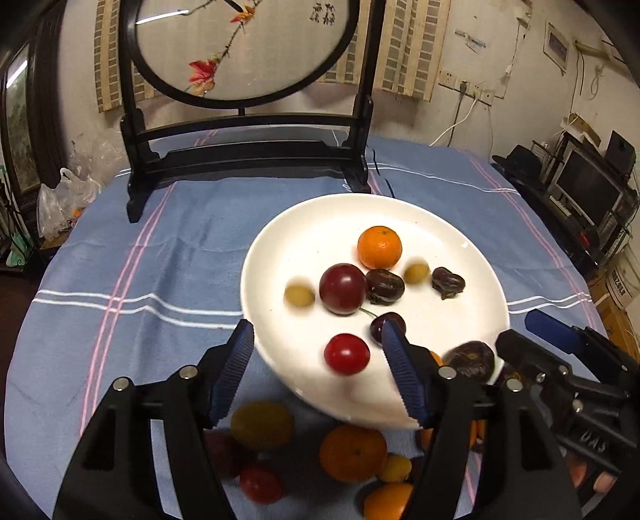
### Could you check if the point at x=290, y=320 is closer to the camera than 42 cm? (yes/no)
Yes.

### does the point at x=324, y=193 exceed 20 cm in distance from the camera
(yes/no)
Yes.

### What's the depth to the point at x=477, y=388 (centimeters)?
6.3 cm.

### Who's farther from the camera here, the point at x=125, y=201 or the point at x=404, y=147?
The point at x=404, y=147.

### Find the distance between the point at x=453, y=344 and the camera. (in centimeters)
19.2 cm.

